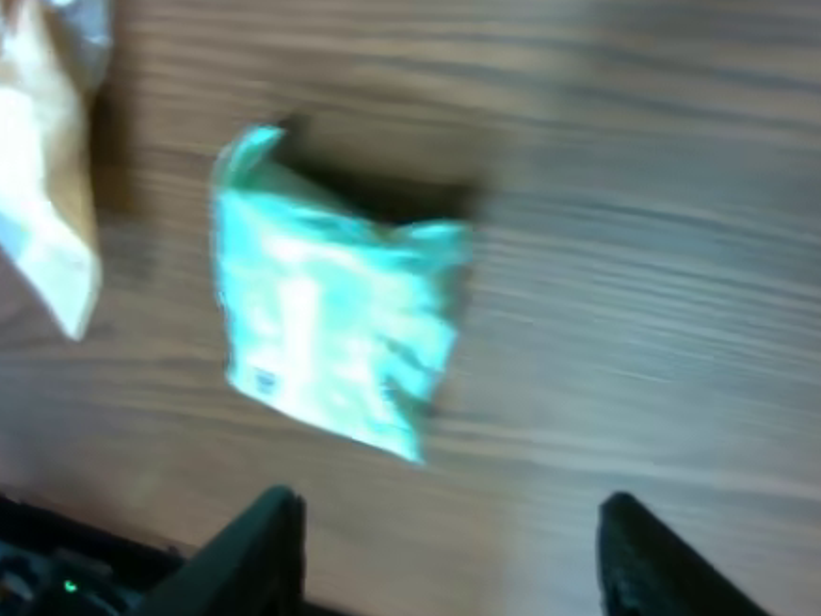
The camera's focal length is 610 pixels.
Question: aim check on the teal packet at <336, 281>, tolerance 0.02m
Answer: No.

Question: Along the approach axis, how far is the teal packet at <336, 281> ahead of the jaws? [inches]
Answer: Looks like 3.6in.

